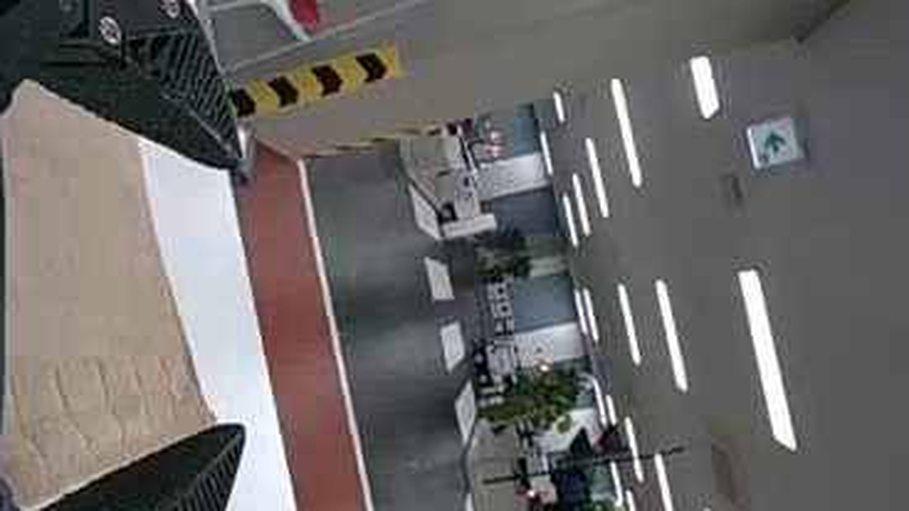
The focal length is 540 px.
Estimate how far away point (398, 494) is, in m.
3.821
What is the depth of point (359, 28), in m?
2.099
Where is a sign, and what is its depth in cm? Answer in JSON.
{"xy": [776, 144], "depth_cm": 276.5}
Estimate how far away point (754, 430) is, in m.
4.322
